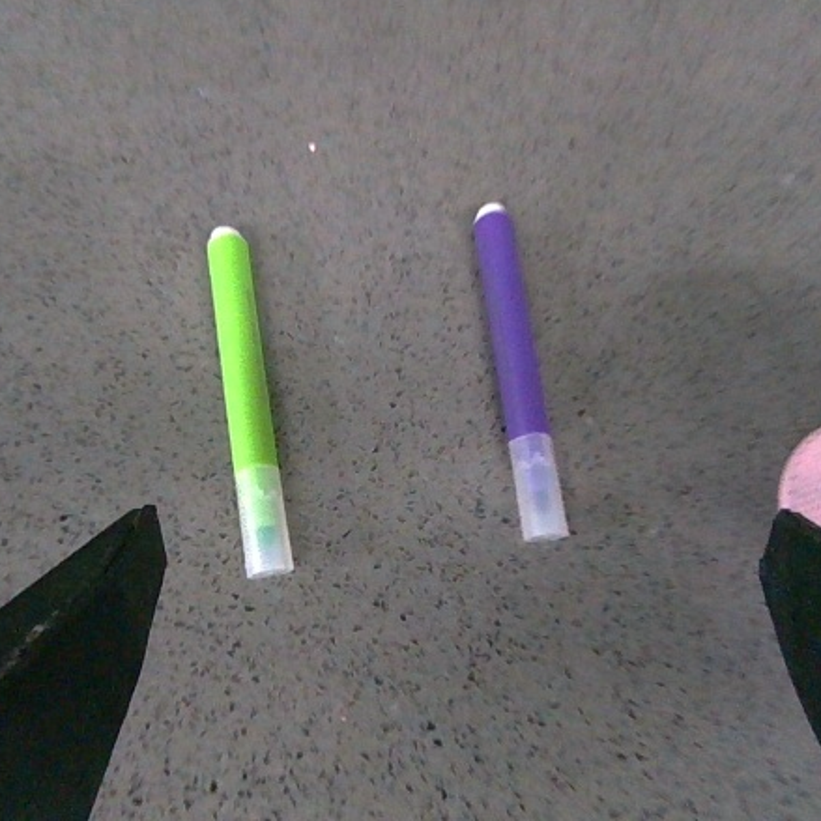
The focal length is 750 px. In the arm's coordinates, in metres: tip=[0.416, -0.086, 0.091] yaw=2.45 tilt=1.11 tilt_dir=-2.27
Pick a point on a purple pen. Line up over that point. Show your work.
Purple pen: pixel (528, 429)
Where the gripper would land: (397, 733)
Offset right in the picture: about 0.049 m
Offset up in the picture: about 0.105 m
Picture right, in the arm's axes = (cos(yaw), sin(yaw)) = (cos(2.45), sin(2.45)) = (-0.770, 0.638)
Picture up, in the arm's axes = (-sin(yaw), cos(yaw)) = (-0.638, -0.770)
Move = offset right * picture right + offset up * picture up = 0.049 * (-0.770, 0.638) + 0.105 * (-0.638, -0.770) = (-0.105, -0.050) m
Goal = tip + move = (0.416, -0.086) + (-0.105, -0.050) = (0.311, -0.136) m
Distance to move = sqrt((-0.105)^2 + (-0.050)^2) = 0.116 m
Lined up before the move (within 0.02 m)? 0.116 >= 0.02, so no
